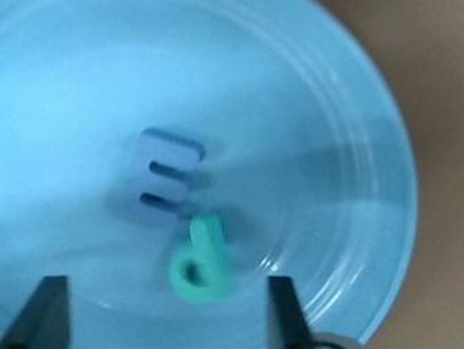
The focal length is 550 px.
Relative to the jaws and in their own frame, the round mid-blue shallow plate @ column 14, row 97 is 6 centimeters to the left, 6 centimeters up and 4 centimeters forward.
